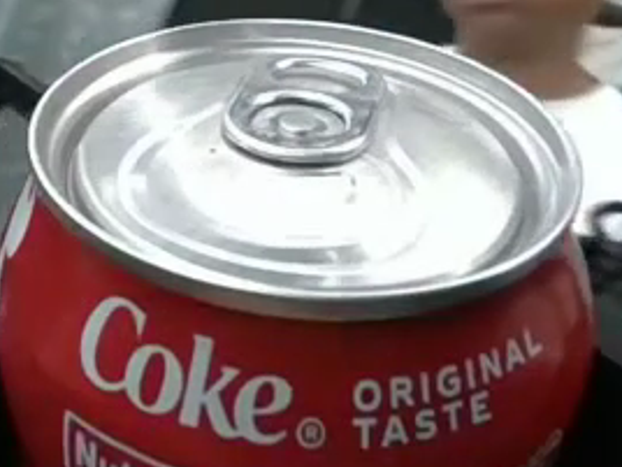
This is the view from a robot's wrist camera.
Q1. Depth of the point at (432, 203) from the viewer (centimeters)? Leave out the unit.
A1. 7.7

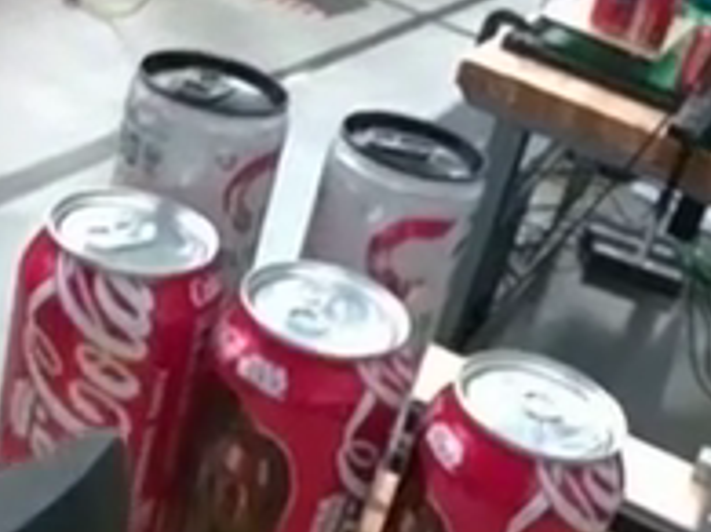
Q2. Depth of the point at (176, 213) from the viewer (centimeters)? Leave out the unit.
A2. 39.9

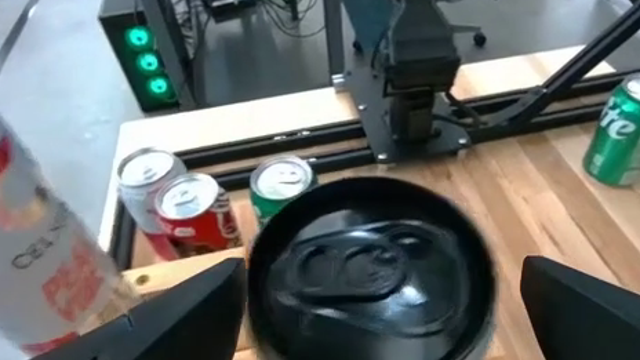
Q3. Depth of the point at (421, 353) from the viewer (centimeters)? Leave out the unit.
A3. 10.7

